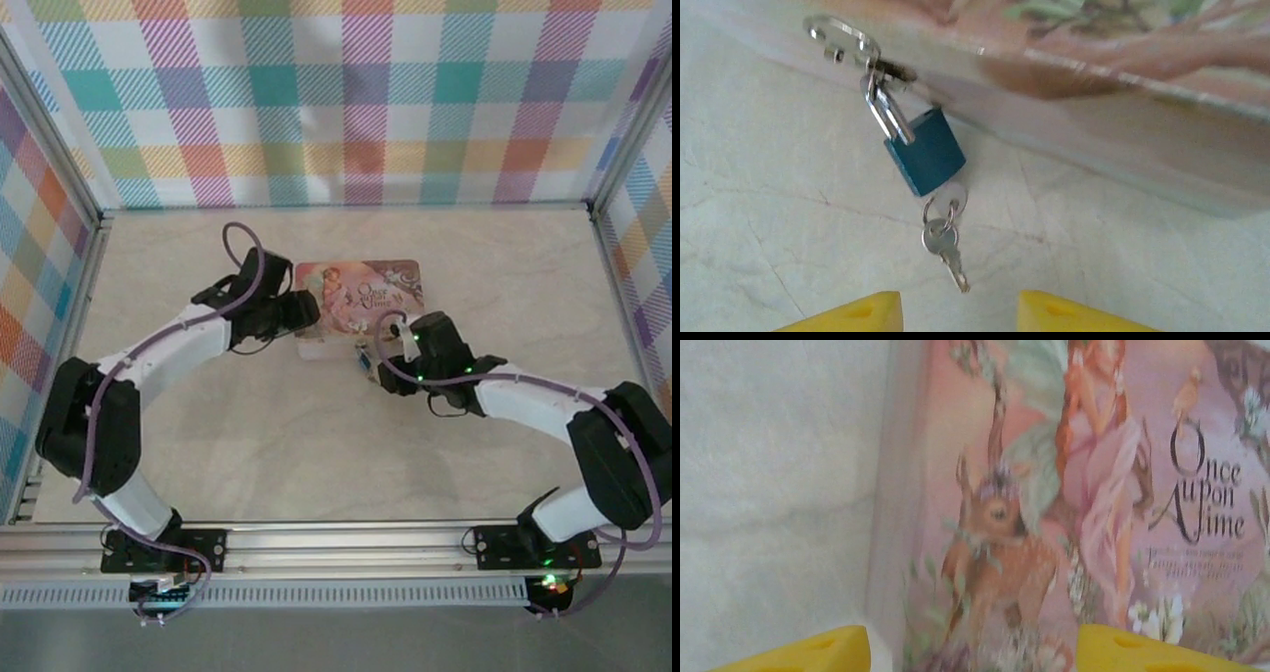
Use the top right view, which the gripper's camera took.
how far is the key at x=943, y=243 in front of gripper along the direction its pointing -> about 5.8cm
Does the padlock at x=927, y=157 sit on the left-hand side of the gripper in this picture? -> yep
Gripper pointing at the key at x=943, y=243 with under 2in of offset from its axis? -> yep
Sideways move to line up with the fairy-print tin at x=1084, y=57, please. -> right by 2.2cm
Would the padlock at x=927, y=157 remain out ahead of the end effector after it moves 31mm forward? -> yep
